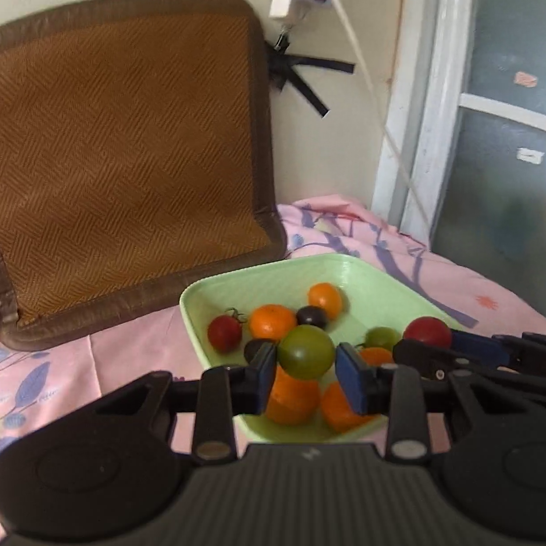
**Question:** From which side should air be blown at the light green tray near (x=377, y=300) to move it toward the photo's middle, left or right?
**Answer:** right

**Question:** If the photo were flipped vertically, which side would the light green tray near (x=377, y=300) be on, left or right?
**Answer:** right

